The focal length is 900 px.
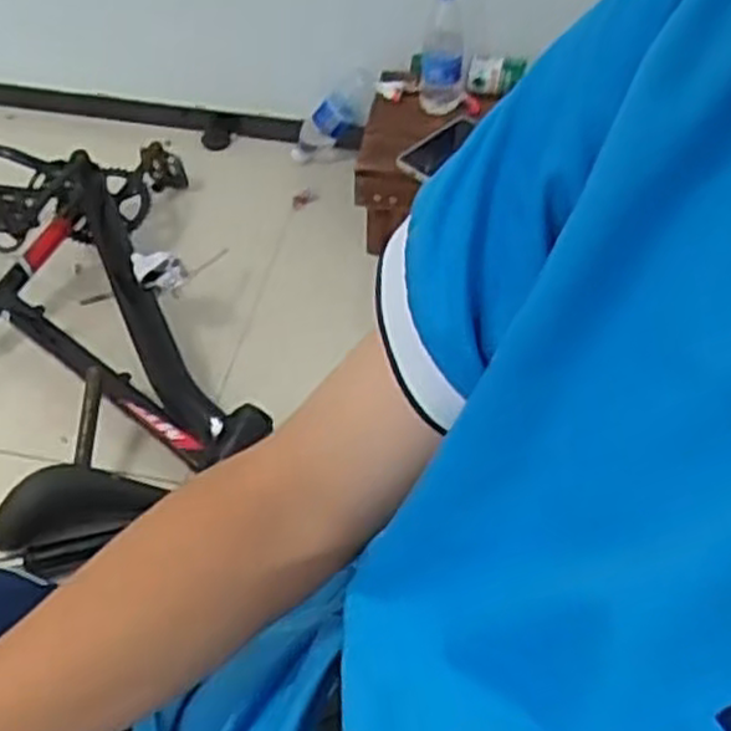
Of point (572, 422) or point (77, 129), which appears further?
point (77, 129)

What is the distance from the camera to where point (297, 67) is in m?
1.663

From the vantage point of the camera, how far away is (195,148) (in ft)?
5.581

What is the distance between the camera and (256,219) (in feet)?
5.345

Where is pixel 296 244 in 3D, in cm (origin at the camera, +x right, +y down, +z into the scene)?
(-12.2, -21.4, 157.9)

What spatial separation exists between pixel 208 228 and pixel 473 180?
1317mm

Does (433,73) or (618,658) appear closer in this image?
(618,658)

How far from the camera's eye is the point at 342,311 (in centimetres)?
139.3

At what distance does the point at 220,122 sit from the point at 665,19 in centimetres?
157.3

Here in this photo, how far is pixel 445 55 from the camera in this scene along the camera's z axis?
1.445 m

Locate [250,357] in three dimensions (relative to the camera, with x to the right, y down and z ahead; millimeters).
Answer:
(-165, -12, 1286)

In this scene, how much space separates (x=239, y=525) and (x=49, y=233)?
1117 mm

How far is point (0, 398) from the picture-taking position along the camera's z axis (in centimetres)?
132.9

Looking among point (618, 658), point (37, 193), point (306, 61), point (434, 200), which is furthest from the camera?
point (306, 61)

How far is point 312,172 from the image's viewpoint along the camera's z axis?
65.46 inches

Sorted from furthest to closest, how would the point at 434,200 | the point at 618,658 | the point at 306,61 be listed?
the point at 306,61 → the point at 434,200 → the point at 618,658

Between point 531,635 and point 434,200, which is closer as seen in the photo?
point 531,635

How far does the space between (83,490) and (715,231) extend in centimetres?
97.7

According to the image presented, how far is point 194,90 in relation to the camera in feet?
5.908

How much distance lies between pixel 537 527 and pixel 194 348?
3.854 feet

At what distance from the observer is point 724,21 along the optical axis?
24.0cm

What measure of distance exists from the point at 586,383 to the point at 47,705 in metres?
0.249

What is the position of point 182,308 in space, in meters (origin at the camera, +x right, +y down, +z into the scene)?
(-0.286, -0.088, 1.400)
